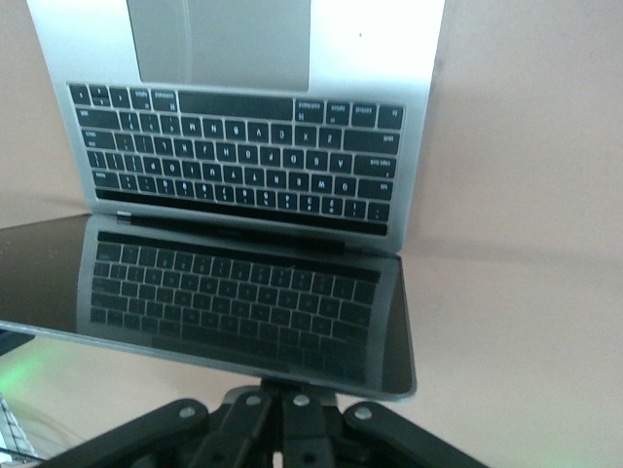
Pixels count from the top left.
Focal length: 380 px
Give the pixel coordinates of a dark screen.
(235, 293)

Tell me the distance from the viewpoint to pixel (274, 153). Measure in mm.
297 millimetres

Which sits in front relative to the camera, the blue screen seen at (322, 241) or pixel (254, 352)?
blue screen not found

